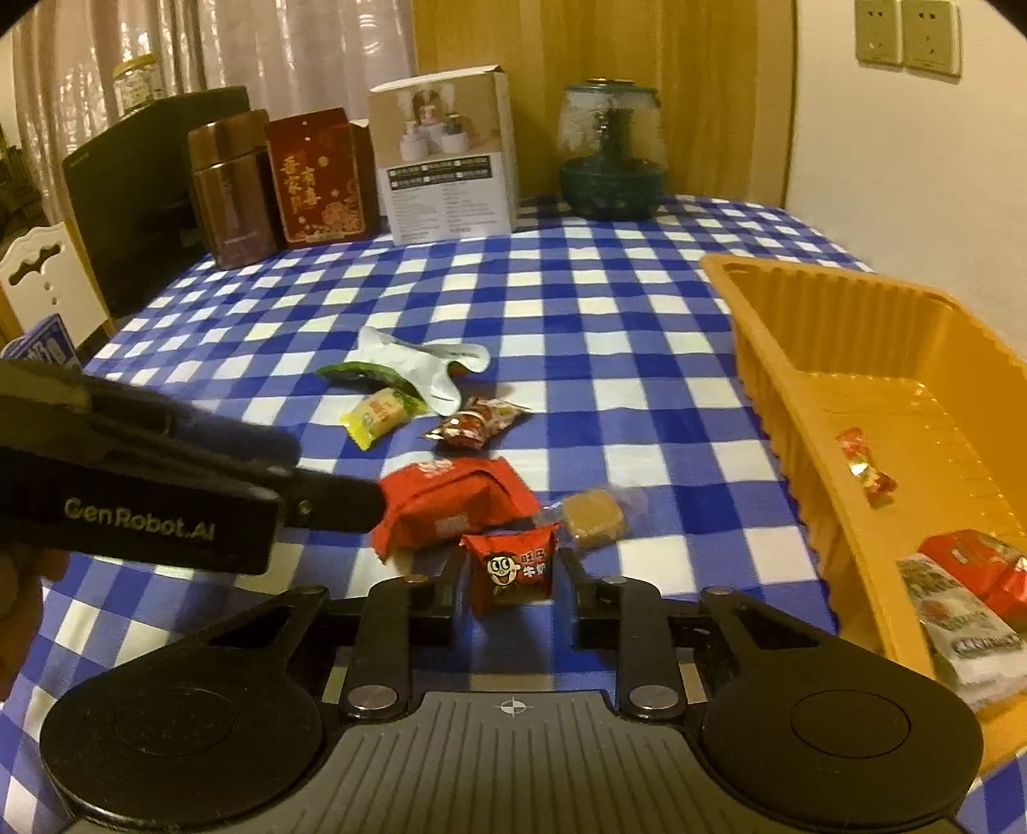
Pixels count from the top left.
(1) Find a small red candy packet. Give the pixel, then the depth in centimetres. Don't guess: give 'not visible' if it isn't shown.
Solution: column 512, row 566, 14 centimeters
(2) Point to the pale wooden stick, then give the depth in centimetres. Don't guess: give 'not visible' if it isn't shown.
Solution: not visible
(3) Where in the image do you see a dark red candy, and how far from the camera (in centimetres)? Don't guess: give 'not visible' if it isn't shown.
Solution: column 479, row 420, 23 centimeters
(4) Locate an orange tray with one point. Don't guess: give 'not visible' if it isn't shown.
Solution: column 803, row 359
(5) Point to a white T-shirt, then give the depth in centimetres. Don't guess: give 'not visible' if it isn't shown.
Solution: not visible
